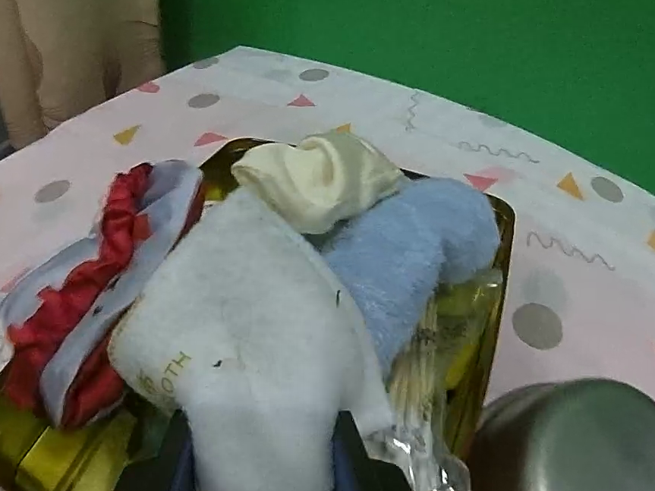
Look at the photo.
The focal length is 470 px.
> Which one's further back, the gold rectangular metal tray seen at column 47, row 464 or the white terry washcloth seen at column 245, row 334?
The gold rectangular metal tray is further.
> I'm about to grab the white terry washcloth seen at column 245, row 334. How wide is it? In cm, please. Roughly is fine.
I'd say 5 centimetres.
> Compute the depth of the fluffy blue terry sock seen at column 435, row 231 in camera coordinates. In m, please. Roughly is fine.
Estimated at 0.15 metres.
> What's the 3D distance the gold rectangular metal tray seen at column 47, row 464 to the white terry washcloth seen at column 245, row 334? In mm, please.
Best guess: 139 millimetres.
